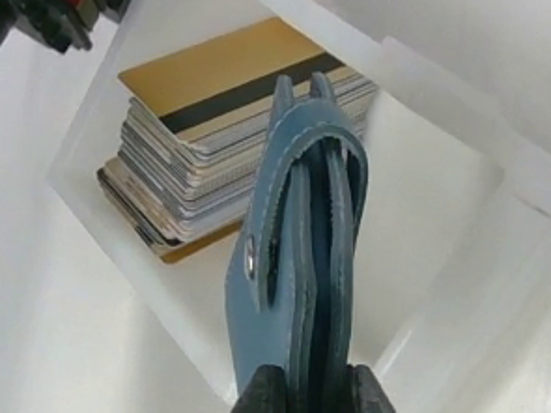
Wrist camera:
**what is distance of the wallet near (292, 240) to the camera
Use mm.**
151 mm.

**Say the depth of the cards near (217, 135). Use mm.**
299 mm.

**Tell me the distance from the viewpoint to pixel (15, 376). Use mm.**
476 mm.

**At what distance from the camera does pixel (512, 384) appear in mm?**
275 mm.

